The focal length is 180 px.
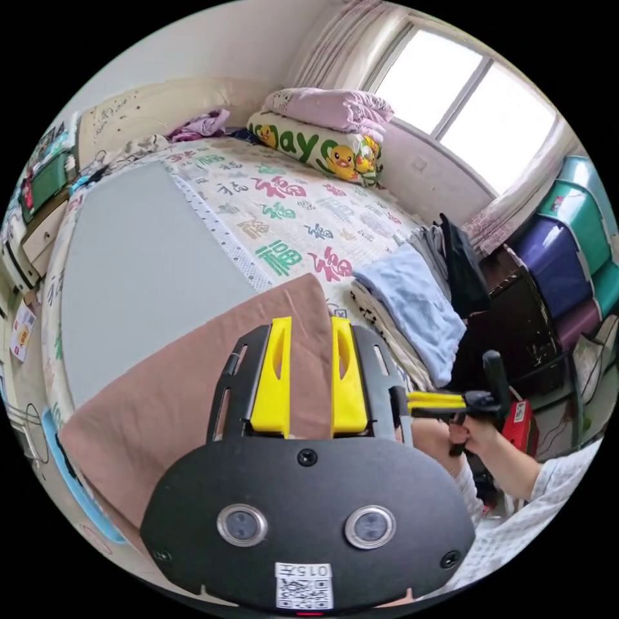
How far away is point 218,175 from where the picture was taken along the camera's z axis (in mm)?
588

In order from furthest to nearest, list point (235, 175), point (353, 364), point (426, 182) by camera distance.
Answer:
point (426, 182) > point (235, 175) > point (353, 364)

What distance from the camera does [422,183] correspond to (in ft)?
3.31

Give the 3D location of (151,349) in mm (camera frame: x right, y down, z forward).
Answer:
(-270, 57, 230)

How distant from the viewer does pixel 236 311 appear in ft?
0.96

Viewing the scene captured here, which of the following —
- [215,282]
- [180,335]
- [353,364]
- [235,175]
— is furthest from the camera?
[235,175]

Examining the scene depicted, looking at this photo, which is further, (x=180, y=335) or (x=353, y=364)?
(x=180, y=335)

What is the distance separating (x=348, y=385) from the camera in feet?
0.25

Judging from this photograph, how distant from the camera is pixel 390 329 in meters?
0.43

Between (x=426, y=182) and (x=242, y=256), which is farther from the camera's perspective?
(x=426, y=182)

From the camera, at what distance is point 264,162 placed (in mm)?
775

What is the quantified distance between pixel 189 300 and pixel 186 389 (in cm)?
17.0

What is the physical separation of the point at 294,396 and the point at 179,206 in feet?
2.10

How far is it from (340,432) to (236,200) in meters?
0.69

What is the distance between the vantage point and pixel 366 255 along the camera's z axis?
56.8 cm

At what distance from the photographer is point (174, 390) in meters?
0.20

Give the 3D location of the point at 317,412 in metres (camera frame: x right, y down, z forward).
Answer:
(0.009, 0.148, 0.257)

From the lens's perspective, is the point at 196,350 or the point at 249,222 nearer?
the point at 196,350

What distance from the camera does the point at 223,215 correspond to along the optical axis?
0.47m

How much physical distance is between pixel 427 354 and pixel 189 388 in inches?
20.11

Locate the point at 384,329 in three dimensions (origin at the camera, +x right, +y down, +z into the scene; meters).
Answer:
(0.182, 0.032, 0.429)

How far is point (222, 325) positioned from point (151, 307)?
0.17 m

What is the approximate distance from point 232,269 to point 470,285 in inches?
33.46
